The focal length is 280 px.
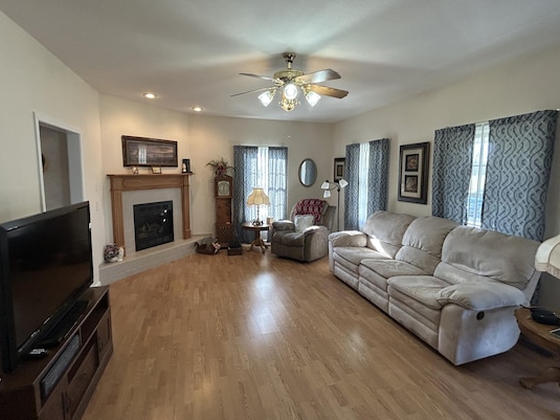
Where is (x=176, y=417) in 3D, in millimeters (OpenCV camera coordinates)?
(-658, 1305, 1773)

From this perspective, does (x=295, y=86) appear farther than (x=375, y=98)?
No

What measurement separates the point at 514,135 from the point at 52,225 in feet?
12.7

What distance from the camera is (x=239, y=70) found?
9.42 feet

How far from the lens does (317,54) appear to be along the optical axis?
2.51 meters

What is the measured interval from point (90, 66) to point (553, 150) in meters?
4.48

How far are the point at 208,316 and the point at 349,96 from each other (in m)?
3.42

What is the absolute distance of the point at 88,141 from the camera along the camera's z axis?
11.3ft

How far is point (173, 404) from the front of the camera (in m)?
1.87

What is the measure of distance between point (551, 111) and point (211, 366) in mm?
3553

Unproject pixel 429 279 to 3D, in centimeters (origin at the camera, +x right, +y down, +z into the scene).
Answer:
(154, 71, 292)

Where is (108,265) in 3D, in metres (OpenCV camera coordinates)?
(-2.42, 0.77, 3.85)

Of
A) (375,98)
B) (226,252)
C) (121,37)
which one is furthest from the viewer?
(226,252)

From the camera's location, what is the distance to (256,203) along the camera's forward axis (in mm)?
5270

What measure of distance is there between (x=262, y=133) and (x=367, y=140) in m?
2.12

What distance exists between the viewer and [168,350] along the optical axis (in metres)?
2.42

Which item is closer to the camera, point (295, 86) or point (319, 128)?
point (295, 86)

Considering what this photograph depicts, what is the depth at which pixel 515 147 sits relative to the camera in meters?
2.66

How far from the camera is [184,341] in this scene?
100 inches

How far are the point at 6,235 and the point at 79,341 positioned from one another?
35.4 inches

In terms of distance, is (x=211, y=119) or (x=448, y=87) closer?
(x=448, y=87)

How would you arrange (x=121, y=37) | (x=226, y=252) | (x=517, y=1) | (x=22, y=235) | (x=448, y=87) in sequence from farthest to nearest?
(x=226, y=252), (x=448, y=87), (x=121, y=37), (x=517, y=1), (x=22, y=235)

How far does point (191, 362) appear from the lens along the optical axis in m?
2.27
